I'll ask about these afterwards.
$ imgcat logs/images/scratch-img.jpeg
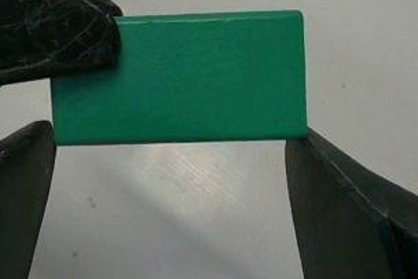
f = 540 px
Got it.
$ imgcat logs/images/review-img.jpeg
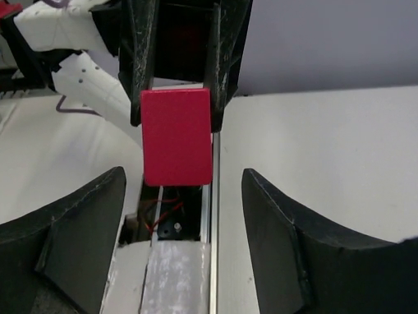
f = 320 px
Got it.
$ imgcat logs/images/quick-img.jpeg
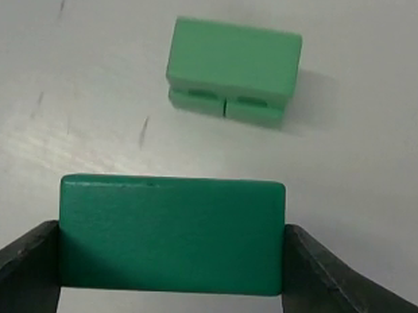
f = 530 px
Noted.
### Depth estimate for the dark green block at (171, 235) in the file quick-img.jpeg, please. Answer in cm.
13.9

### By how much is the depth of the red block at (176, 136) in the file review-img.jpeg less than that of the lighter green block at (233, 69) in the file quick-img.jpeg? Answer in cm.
10.0

